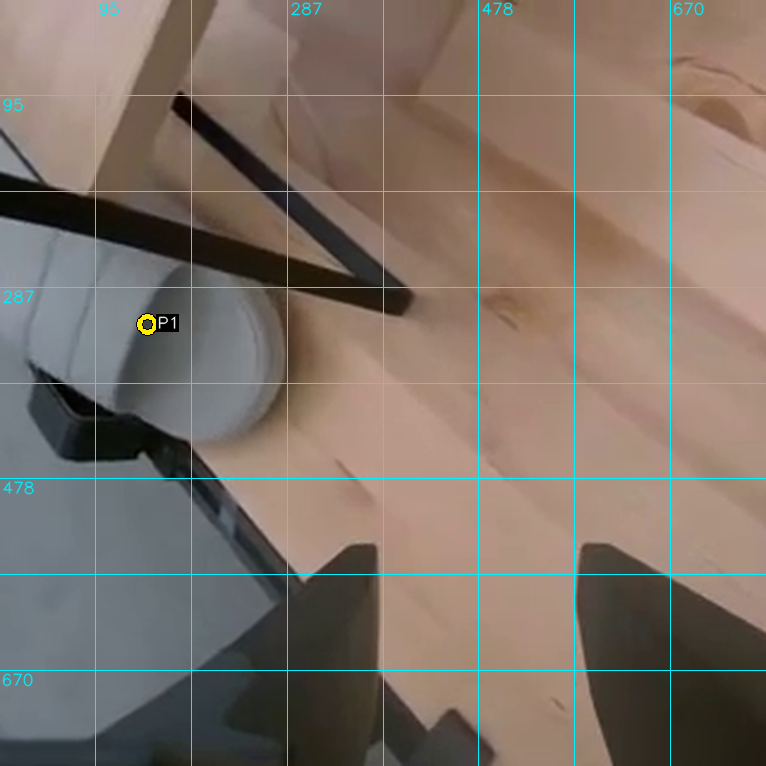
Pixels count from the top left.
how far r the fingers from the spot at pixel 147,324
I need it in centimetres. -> 25.4 cm
